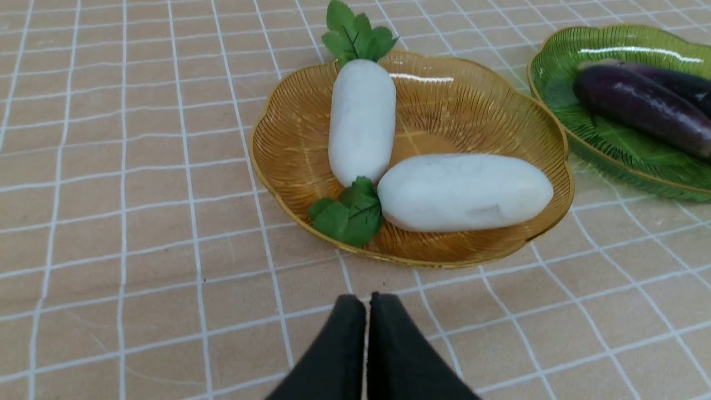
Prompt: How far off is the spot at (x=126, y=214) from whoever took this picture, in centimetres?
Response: 38

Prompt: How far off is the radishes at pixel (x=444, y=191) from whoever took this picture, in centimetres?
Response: 34

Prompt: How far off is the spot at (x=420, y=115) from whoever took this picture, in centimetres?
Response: 47

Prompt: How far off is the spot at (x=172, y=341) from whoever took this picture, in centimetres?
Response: 31

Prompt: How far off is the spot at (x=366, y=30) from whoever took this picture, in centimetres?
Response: 45

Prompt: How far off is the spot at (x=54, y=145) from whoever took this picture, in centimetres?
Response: 42

